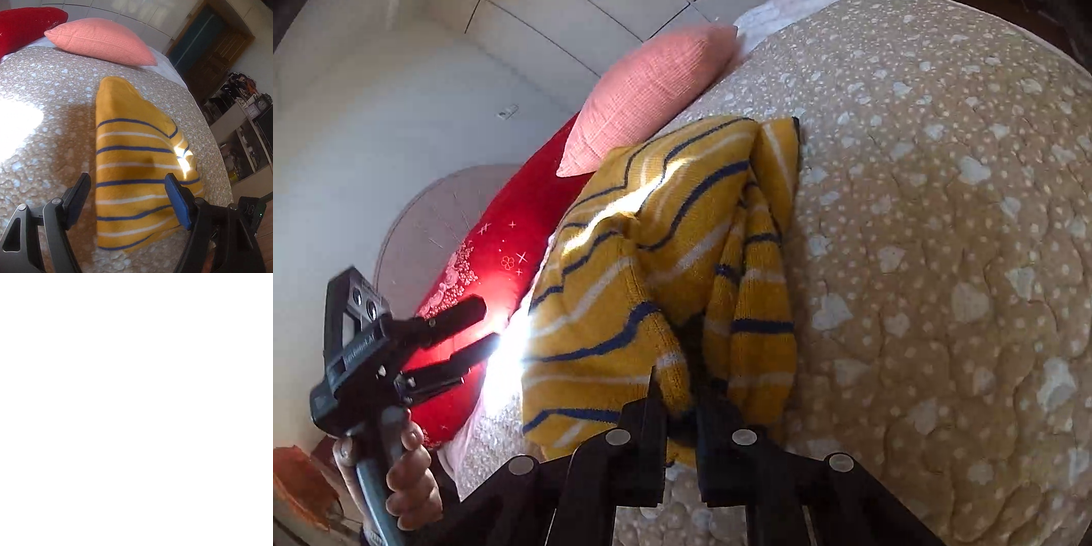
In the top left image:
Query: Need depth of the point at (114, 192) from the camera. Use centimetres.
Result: Roughly 13.9 cm from the viewpoint.
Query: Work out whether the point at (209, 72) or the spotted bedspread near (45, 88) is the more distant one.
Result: Farther: the point at (209, 72)
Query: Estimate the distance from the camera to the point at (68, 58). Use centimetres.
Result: Around 34.2 cm.
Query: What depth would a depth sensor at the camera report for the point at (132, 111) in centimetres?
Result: It's 22.2 cm away.
